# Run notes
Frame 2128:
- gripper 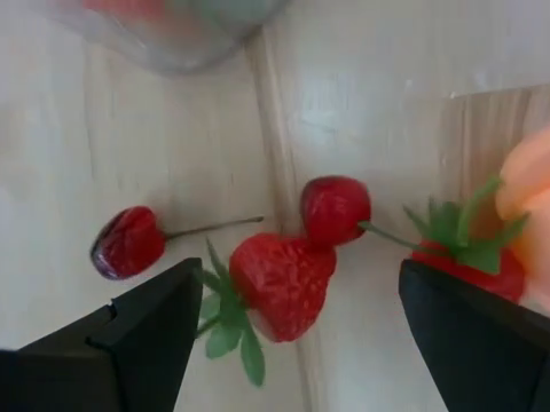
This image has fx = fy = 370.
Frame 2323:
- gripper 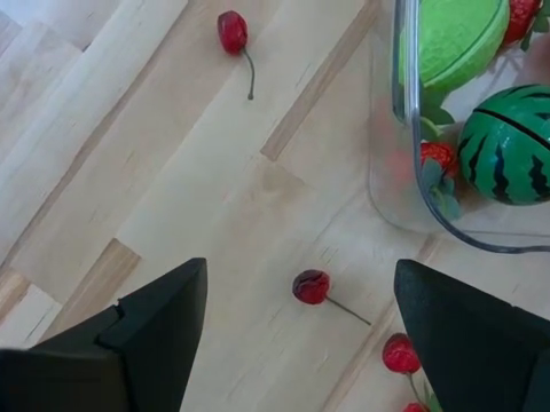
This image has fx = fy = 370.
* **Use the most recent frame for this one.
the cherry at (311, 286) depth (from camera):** 8.3 in
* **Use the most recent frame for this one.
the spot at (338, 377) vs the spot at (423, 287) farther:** the spot at (338, 377)
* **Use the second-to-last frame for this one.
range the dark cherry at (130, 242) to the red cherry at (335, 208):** 2.5 in
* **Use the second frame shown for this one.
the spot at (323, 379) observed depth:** 8.7 in
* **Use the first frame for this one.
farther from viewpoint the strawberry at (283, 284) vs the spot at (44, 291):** the spot at (44, 291)
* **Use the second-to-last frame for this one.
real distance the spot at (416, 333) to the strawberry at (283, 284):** 1.5 in
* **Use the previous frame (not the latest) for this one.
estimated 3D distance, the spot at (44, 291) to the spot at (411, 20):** 6.2 in
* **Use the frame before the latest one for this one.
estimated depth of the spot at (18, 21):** 4.9 in
